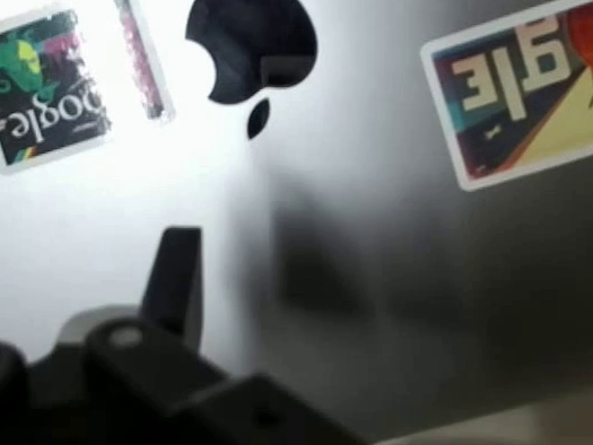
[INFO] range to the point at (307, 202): 0.237 m
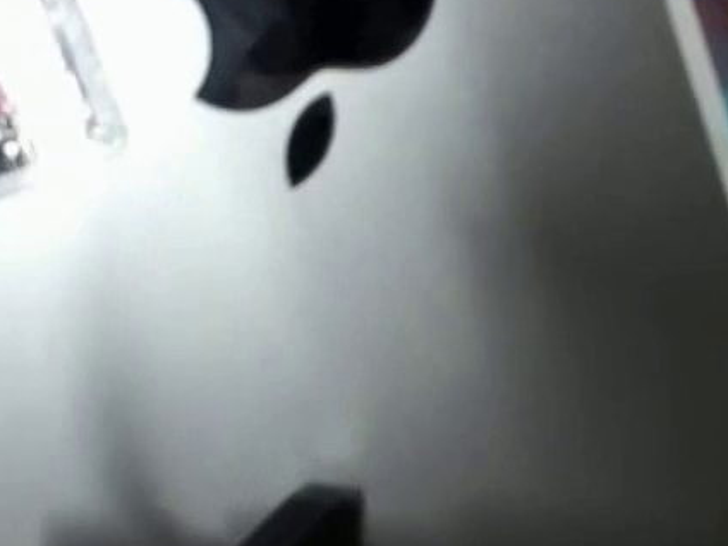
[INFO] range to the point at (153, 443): 0.163 m
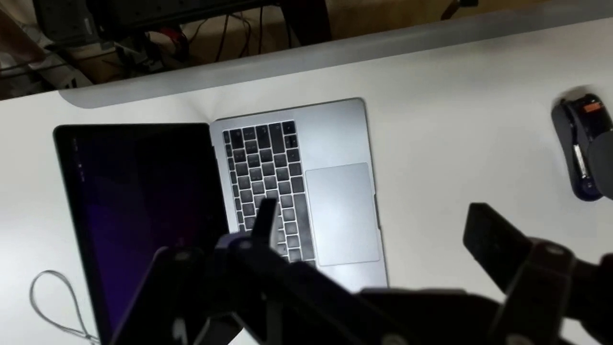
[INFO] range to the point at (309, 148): 0.480 m
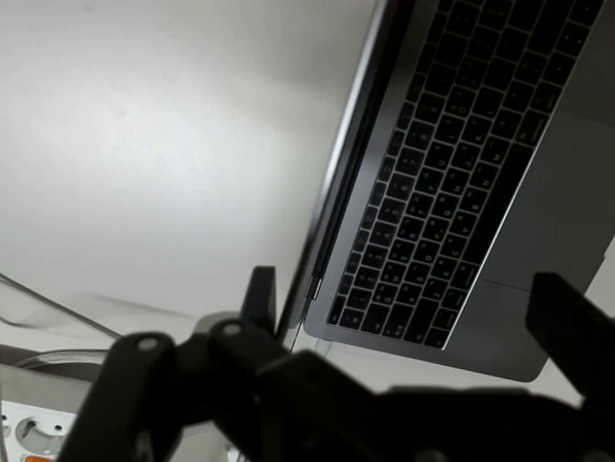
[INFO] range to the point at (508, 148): 0.335 m
